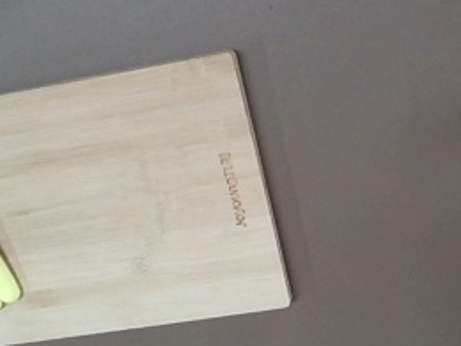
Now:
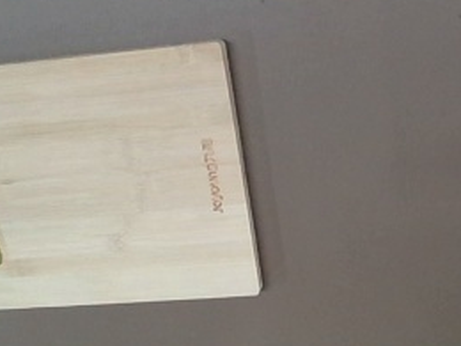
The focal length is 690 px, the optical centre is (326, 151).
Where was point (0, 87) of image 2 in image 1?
[8, 117]
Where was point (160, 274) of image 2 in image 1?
[186, 293]
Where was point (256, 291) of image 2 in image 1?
[286, 303]
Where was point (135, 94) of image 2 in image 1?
[147, 113]
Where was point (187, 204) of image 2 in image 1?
[208, 221]
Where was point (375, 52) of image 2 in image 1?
[390, 50]
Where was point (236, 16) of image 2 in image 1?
[245, 25]
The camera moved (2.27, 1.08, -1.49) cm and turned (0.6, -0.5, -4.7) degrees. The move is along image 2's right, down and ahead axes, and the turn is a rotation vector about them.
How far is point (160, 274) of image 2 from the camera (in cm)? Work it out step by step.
In image 1: (186, 293)
Lens distortion: small
Corrected for the turn = (186, 293) rotated by (-0.6, 0.5, 4.7) degrees = (181, 289)
Parallax in x = 181 - 160 = 21 px
Pixels from centre = 181 - 326 = -145 px
Depth = (focal length * move right - pixels from centre * move ahead) / parallax = (690 * 2.27 - (-145) * (-1.49)) / 21 = (1566.3 - 216.05) / 21 = 1350.25 / 21 = 64.3 cm
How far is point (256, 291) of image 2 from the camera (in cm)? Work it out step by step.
In image 1: (286, 303)
Lens distortion: small
Corrected for the turn = (286, 303) rotated by (-0.6, 0.5, 4.7) degrees = (279, 307)
Parallax in x = 279 - 256 = 23 px
Pixels from centre = 279 - 326 = -47 px
Depth = (focal length * move right - pixels from centre * move ahead) / parallax = (690 * 2.27 - (-47) * (-1.49)) / 23 = (1566.3 - 70.03) / 23 = 1496.27 / 23 = 65.1 cm
